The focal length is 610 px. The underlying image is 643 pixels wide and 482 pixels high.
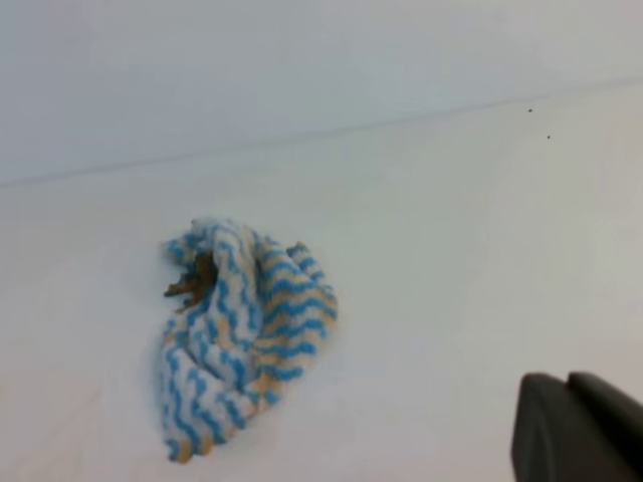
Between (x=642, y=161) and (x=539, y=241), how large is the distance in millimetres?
135

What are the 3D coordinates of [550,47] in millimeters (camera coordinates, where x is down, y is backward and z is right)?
(-189, -551, 214)

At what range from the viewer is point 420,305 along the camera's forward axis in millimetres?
367

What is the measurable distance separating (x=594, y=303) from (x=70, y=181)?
0.432 meters

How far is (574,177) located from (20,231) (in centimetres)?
42.6

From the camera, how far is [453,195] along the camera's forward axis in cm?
45.4

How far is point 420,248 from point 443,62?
0.735ft

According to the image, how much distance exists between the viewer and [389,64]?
546mm

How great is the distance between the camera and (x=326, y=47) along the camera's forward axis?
53.2 centimetres

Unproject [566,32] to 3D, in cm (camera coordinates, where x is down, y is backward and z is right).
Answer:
(-20.0, -54.5, 22.6)

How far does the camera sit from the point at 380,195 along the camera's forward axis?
46.5 cm

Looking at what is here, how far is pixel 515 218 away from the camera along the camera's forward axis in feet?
1.398

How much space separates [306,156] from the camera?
0.526 m

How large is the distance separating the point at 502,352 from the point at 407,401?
6.2 centimetres

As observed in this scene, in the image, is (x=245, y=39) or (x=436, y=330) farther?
(x=245, y=39)

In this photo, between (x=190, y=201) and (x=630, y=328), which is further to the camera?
(x=190, y=201)

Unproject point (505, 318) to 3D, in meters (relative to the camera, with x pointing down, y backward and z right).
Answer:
(0.035, -0.354, 0.113)

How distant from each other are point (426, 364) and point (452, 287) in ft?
0.212

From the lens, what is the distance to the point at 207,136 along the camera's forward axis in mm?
561

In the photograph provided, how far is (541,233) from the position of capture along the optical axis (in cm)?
41.1

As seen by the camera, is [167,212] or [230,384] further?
[167,212]
